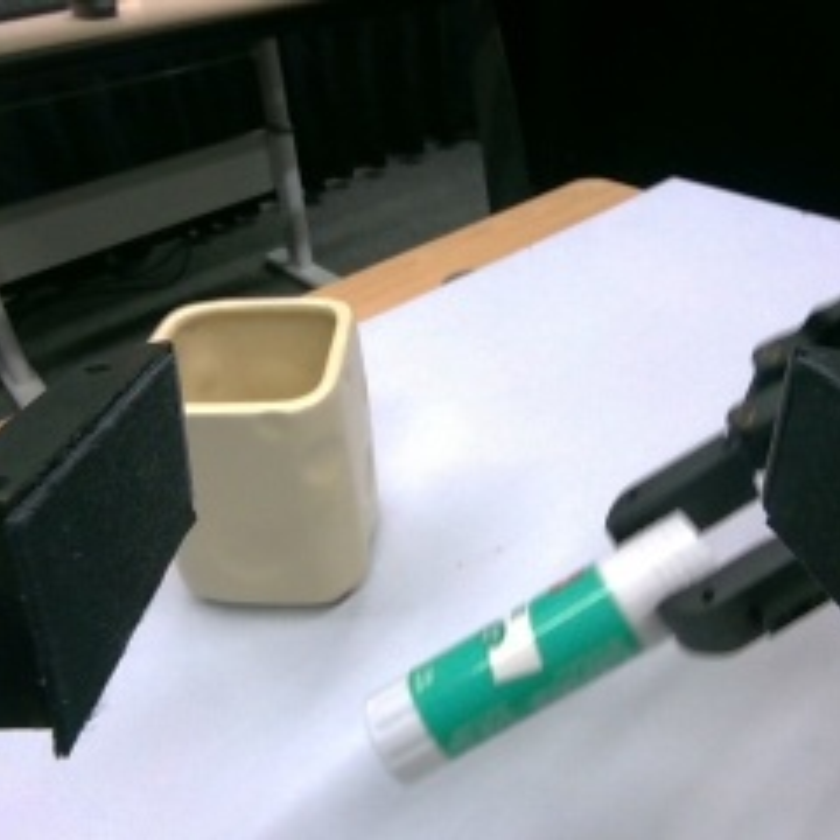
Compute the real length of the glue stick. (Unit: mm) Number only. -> 92
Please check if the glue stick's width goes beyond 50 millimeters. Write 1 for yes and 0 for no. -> 0
